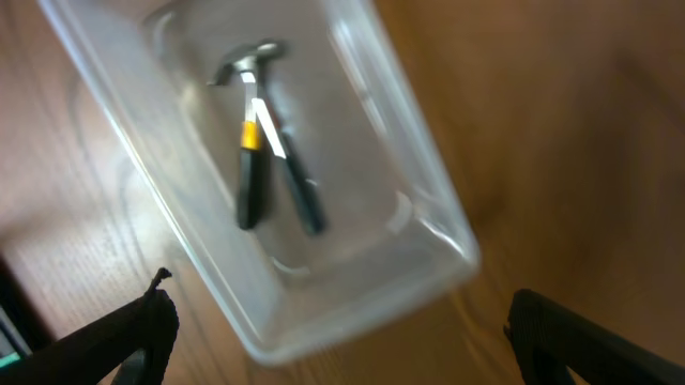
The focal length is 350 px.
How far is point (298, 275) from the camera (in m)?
0.353
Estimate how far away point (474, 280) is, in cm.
35.9
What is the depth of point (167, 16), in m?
0.313
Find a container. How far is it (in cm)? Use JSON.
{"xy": [305, 289], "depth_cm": 35.5}
